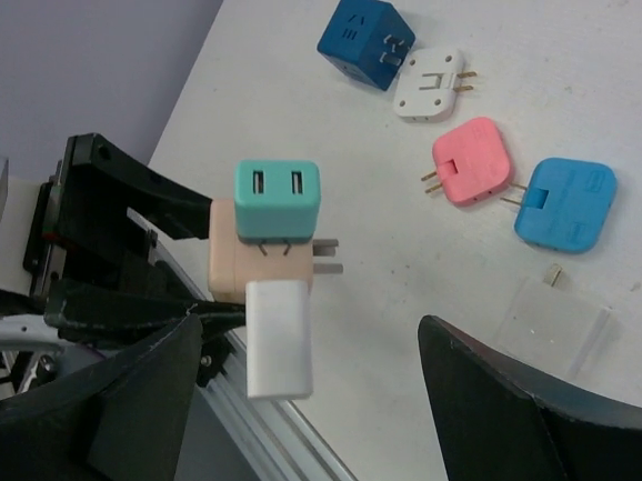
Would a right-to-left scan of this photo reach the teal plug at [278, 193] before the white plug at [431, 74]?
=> No
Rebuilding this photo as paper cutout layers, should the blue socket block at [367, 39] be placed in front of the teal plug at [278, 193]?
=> No
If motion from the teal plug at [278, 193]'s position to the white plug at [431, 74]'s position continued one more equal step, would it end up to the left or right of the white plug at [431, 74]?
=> Right
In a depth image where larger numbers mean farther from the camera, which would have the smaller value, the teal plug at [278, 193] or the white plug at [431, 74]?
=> The teal plug
